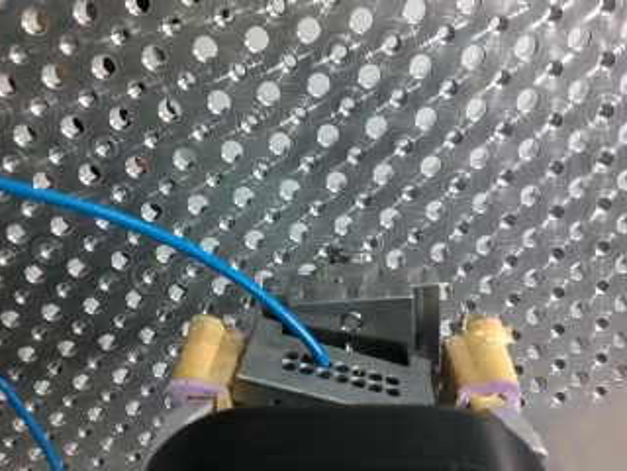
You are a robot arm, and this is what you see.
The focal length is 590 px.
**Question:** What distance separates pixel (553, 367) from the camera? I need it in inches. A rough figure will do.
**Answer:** Depth: 11 inches.

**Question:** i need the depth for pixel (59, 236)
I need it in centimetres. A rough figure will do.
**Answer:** It's about 26 centimetres away.

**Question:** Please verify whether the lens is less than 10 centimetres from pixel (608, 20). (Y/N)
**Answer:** N

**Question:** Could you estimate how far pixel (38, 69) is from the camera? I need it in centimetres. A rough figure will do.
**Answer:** It's about 23 centimetres away.

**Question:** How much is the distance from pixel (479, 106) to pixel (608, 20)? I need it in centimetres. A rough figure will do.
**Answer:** The distance is about 6 centimetres.

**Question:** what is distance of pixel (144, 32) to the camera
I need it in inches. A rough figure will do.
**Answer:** That's 9 inches.

